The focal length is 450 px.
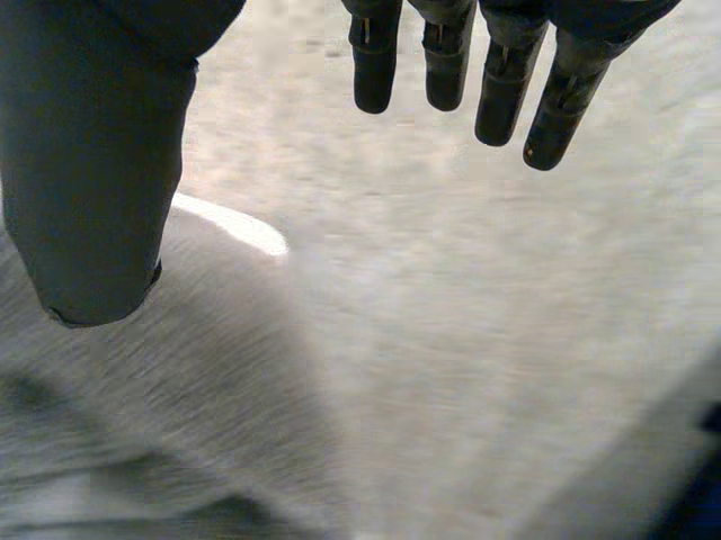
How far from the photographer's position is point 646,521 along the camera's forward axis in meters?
1.145

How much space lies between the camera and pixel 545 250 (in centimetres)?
68.1

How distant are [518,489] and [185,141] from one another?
0.928 meters

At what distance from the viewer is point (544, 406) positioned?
84.0 centimetres

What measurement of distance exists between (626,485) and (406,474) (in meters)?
0.609

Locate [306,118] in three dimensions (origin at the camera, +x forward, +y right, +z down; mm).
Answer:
(512, -57, -171)

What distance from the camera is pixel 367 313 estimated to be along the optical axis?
0.645 metres

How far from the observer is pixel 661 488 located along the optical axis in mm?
1093

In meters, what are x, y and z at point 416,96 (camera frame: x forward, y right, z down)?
(0.533, 0.072, -0.205)

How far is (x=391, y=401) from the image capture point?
28.77 inches

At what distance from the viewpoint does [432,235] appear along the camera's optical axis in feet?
2.031

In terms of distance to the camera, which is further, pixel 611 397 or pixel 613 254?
pixel 611 397

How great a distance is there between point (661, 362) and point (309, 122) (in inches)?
33.04

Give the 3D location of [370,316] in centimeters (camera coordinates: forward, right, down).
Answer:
(64.9, 2.0, 7.3)

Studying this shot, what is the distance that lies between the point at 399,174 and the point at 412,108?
0.269 ft

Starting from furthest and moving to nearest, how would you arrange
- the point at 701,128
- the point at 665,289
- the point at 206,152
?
the point at 665,289, the point at 701,128, the point at 206,152

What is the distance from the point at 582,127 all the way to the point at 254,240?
0.470 metres

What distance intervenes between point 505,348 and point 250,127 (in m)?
0.534

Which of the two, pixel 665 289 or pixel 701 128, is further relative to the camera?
pixel 665 289

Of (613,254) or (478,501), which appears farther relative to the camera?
(478,501)

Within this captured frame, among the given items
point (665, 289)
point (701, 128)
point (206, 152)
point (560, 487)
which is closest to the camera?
point (206, 152)

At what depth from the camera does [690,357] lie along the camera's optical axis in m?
0.895

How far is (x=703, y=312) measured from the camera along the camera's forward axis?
84.5cm
